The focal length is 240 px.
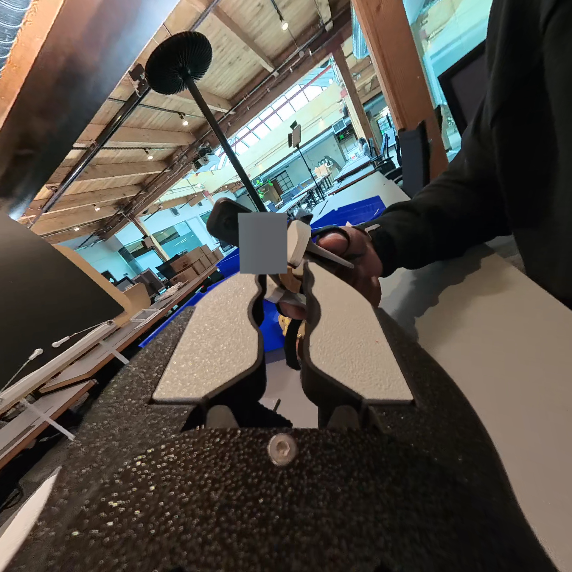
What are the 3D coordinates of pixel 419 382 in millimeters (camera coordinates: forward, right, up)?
(66, 37, -27)

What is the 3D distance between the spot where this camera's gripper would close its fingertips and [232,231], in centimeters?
14.3

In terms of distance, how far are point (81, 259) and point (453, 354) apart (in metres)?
0.72

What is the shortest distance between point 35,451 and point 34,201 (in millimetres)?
5282

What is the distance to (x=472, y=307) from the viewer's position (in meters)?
0.26

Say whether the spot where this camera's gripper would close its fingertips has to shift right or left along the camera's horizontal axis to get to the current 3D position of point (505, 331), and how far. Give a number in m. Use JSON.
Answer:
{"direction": "right", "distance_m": 0.200}

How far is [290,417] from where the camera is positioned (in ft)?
0.86

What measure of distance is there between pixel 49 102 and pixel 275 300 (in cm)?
312.3

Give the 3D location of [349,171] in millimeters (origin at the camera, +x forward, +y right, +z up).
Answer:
(4335, 1138, 2075)

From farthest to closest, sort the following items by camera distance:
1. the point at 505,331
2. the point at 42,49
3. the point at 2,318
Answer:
1. the point at 42,49
2. the point at 2,318
3. the point at 505,331

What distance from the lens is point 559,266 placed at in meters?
0.22

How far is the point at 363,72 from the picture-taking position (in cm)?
495.7

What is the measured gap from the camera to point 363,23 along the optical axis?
1245mm

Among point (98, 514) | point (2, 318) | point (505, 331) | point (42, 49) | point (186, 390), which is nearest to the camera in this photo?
point (98, 514)

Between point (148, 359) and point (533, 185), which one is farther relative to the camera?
point (533, 185)

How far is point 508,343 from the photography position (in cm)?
20.8

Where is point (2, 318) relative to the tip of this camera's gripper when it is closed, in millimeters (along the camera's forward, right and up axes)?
(282, -500, -68)

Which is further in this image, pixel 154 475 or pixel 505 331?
pixel 505 331

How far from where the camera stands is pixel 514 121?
0.742 ft

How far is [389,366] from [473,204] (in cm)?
36.0

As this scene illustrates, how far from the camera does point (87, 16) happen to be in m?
1.61

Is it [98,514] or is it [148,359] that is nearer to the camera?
[98,514]

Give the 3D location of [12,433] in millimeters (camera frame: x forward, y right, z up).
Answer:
(1297, -1478, -796)

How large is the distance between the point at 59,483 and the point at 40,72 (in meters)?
3.15

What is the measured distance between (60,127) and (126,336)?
2032 mm

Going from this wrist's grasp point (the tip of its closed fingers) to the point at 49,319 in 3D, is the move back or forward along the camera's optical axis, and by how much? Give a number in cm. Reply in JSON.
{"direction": "forward", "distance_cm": 32.1}

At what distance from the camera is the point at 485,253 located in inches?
12.96
